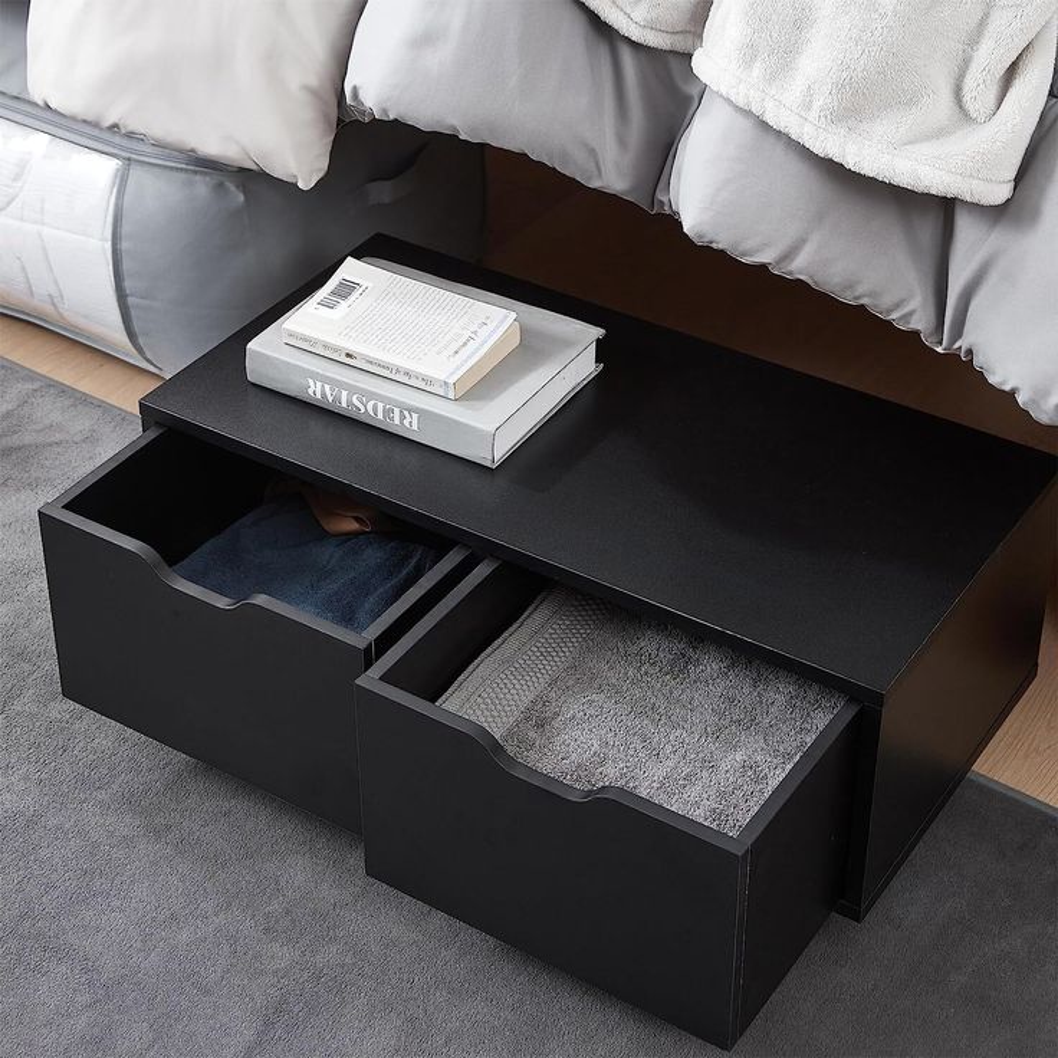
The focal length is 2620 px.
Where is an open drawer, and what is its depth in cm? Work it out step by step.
Position in the image: (590, 844)
Opposite edges: (357, 719), (805, 943)
Span in pixels = sqrt((805 - 357)^2 + (943 - 719)^2) = 501 px
Physical span ≈ 37.9 cm
Depth = focal length * physical span / span in pixels = 2620 * 37.9 / 501 = 198.2 cm
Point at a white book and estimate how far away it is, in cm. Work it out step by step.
Position in the image: (436, 414)
Opposite edges: (252, 380), (597, 371)
Span in pixels = sqrt((597 - 252)^2 + (380 - 371)^2) = 345 px
Physical span ≈ 29.2 cm
Depth = focal length * physical span / span in pixels = 2620 * 29.2 / 345 = 221.8 cm
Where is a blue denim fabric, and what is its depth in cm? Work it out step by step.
Position in the image: (309, 565)
Opposite edges: (180, 562), (421, 577)
Span in pixels = sqrt((421 - 180)^2 + (577 - 562)^2) = 241 px
Physical span ≈ 21.1 cm
Depth = focal length * physical span / span in pixels = 2620 * 21.1 / 241 = 229.4 cm
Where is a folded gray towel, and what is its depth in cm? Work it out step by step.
Position in the image: (643, 709)
Opposite edges: (467, 669), (804, 749)
Span in pixels = sqrt((804 - 467)^2 + (749 - 669)^2) = 346 px
Physical span ≈ 27.7 cm
Depth = focal length * physical span / span in pixels = 2620 * 27.7 / 346 = 209.8 cm
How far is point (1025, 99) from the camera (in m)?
2.04
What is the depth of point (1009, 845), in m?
2.20
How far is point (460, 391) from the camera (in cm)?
219.7
